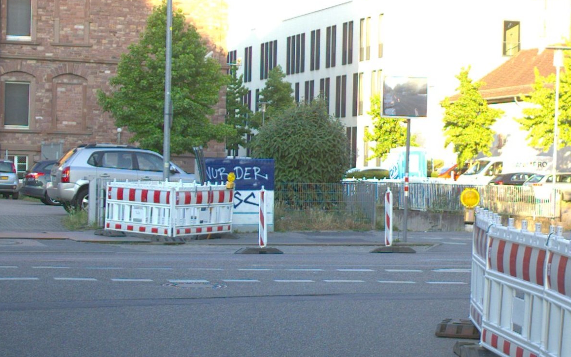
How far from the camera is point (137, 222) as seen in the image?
34.2 meters

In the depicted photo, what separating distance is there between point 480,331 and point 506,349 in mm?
2378

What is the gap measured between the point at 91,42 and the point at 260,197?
37534 mm

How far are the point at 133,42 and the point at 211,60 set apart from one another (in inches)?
311

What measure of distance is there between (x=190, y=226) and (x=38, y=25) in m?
41.2

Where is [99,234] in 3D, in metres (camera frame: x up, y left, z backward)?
(-1.20, 4.04, -35.93)

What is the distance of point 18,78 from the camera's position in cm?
7195

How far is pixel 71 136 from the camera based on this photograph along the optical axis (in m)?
72.5

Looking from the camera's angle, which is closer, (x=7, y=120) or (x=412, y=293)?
(x=412, y=293)

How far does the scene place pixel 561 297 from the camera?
1124cm

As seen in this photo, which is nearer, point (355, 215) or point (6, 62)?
point (355, 215)

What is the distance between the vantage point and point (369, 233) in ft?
124

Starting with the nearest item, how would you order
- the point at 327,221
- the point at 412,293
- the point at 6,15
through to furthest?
the point at 412,293 < the point at 327,221 < the point at 6,15

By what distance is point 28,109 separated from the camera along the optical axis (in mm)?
72433

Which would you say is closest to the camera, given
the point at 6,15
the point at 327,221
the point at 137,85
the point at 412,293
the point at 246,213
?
the point at 412,293

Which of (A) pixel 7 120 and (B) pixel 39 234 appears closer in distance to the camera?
(B) pixel 39 234

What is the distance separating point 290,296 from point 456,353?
17.8 feet

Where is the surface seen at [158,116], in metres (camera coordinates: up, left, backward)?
(2.44, 5.08, -65.98)

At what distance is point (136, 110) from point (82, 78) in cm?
809

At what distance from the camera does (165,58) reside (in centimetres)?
7368

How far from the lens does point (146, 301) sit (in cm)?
1850

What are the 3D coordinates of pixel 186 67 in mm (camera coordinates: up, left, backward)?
(4348, 3904, -65449)

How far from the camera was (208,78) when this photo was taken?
66871mm
